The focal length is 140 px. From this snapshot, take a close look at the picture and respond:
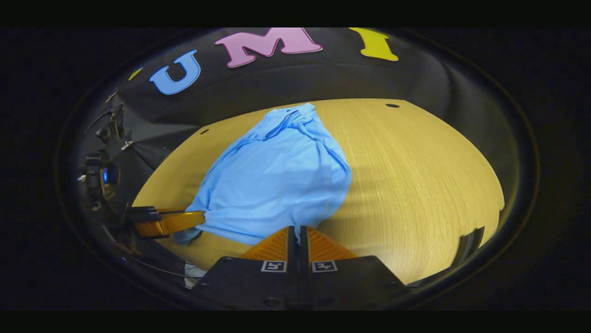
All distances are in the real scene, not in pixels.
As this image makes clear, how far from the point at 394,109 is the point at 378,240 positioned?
0.549m

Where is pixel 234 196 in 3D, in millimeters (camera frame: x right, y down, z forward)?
(-101, 36, 213)

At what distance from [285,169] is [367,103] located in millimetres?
503

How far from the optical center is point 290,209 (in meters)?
0.177

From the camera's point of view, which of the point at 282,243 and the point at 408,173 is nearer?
the point at 282,243

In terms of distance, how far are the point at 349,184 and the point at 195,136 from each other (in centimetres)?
86.3

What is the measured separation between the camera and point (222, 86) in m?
0.453

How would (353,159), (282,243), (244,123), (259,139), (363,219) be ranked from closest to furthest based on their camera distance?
(282,243) < (363,219) < (353,159) < (259,139) < (244,123)

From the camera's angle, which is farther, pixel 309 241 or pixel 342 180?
pixel 342 180

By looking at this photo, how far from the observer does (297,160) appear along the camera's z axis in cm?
24.8

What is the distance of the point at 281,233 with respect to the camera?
122 mm

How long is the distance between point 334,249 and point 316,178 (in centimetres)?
13.1

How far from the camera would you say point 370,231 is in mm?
137

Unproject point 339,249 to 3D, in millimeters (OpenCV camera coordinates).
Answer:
(35, 64, 92)

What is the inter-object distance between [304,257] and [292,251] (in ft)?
0.038

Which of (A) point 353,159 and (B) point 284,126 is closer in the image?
(A) point 353,159

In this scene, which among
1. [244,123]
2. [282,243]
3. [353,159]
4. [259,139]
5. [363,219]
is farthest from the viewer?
[244,123]

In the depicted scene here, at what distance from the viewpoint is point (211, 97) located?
509mm

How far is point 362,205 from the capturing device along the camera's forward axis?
166 mm

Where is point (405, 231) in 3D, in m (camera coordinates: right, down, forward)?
(0.141, 0.078, 0.118)

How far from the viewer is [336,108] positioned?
425 millimetres

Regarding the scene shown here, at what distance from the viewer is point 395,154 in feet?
0.706

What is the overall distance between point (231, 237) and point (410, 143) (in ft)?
1.330
